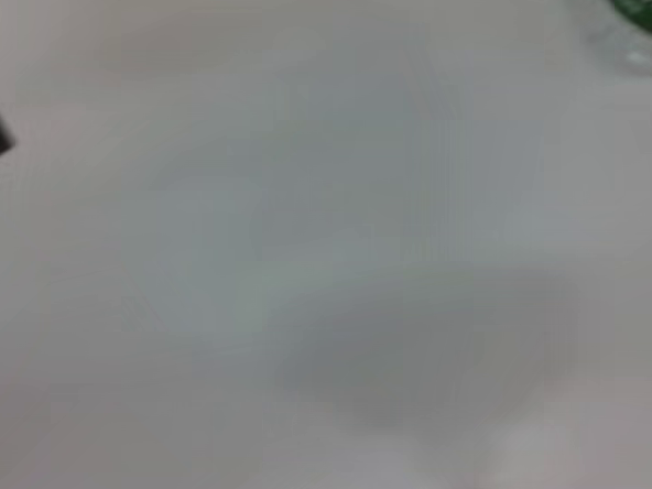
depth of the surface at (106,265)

approximately 0.23 m

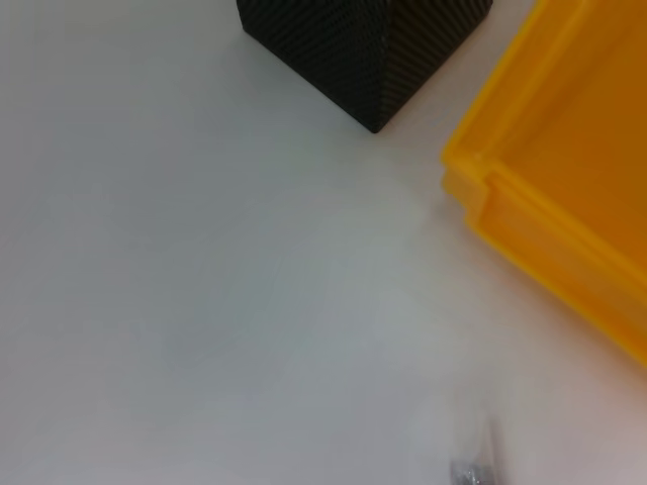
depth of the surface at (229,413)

approximately 0.21 m

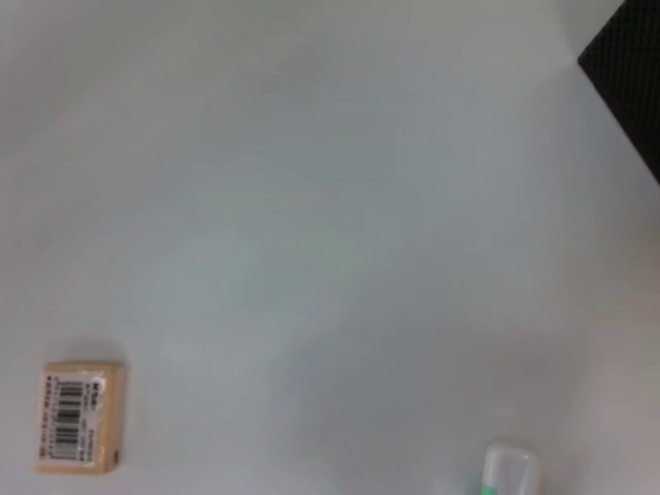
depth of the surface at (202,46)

approximately 0.21 m

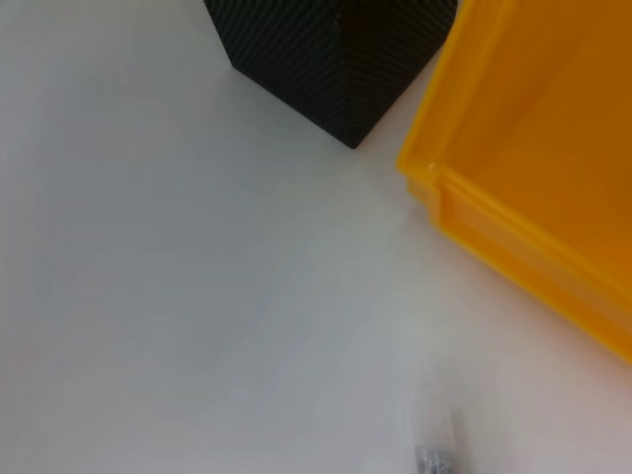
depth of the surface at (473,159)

approximately 0.23 m

